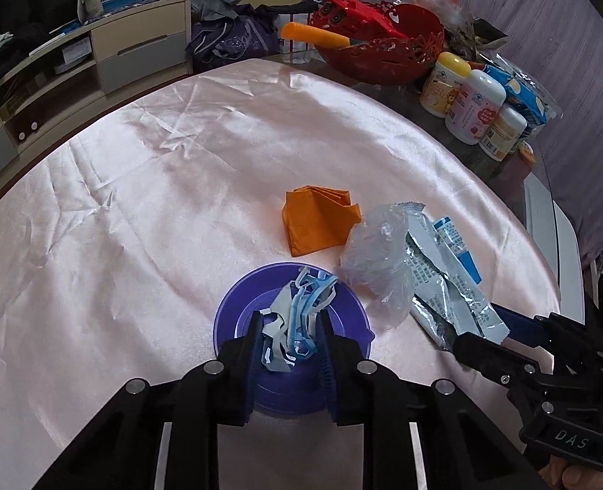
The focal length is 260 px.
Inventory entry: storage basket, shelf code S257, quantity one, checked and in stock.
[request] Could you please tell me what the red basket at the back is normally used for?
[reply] It is normally used for holding and storing small items.
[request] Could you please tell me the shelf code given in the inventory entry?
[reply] S257
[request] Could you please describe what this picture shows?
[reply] A black gripper is reaching over a table covered with a pale, shiny cloth, where crumpled scraps and wrappers lie in and around a round container, with bottles and a basket in the background.
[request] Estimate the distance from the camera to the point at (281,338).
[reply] 0.112 m
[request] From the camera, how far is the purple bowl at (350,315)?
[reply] 0.132 m
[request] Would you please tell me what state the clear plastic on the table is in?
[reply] Crumpled up
